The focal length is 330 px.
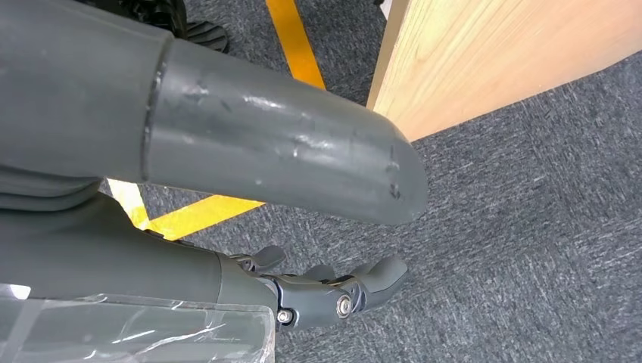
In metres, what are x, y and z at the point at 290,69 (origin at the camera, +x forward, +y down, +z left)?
(0.744, -0.265, 0.068)

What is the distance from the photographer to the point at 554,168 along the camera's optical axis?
71.7cm

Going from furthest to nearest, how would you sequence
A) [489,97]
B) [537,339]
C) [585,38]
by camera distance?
[537,339] > [489,97] > [585,38]

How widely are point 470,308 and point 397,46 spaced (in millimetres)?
679

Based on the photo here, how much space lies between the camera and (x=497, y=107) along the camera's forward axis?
2.268 feet

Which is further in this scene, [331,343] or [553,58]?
[331,343]

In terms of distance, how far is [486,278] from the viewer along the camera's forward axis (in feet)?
2.325

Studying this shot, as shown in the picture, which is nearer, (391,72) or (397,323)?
(391,72)

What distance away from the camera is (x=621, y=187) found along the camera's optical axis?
2.340 ft

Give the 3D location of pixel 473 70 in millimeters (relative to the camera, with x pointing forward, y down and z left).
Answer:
(323, -115, -153)

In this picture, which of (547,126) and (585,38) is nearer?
(585,38)

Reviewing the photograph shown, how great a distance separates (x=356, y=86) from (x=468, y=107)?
0.267 meters

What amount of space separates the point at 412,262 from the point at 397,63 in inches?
22.55

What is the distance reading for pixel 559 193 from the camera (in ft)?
2.339

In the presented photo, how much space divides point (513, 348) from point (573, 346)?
0.414 ft

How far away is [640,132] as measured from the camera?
725 millimetres

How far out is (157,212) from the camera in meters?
0.737

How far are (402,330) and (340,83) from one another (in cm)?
56.6

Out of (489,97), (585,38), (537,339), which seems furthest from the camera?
(537,339)

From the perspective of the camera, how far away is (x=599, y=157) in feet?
2.356

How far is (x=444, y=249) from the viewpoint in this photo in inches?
28.16

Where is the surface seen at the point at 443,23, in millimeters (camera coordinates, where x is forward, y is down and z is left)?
(193, -97, -74)

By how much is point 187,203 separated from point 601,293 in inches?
36.68
